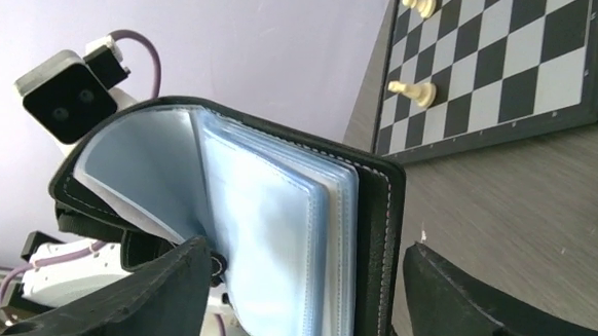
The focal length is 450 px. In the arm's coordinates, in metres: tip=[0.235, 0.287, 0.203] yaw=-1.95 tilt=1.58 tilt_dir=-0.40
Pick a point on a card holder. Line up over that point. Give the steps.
Card holder: pixel (366, 334)
Where the gripper would land: (306, 246)
Gap right in the image ≈ -0.013 m (measured in the arm's xy plane; from this camera angle, the point appears right of the landing spot)
Gap up in the image ≈ -0.021 m
Image right, in the arm's axes = (cos(yaw), sin(yaw)) = (cos(-1.95), sin(-1.95)) = (-0.370, -0.929)
Image up, in the arm's axes = (-sin(yaw), cos(yaw)) = (0.929, -0.370)
Move = gap right · image right + gap up · image up = -0.013 · (-0.370, -0.929) + (-0.021) · (0.929, -0.370) = (-0.015, 0.020) m
Target = tip + move = (0.235, 0.287) + (-0.015, 0.020) = (0.220, 0.307) m
Length of the move = √((-0.015)² + 0.020²) = 0.025 m
Already lined up (within 0.02 m)? 0.025 ≥ 0.02, so no
